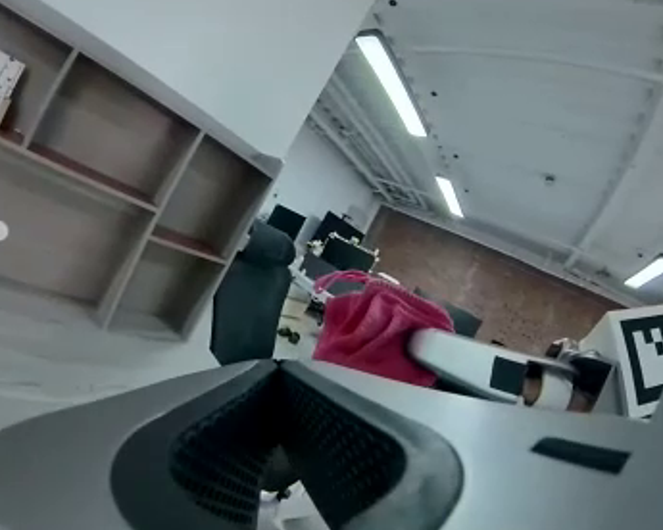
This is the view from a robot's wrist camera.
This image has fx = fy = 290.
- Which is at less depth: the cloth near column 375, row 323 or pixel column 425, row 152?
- the cloth near column 375, row 323
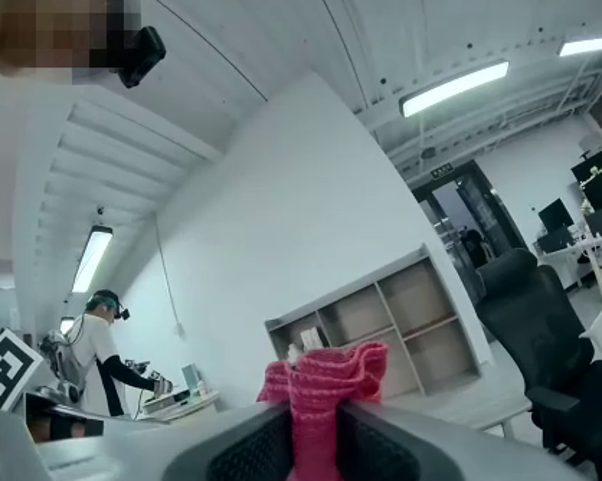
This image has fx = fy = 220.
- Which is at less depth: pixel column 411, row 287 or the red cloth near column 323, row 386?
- the red cloth near column 323, row 386
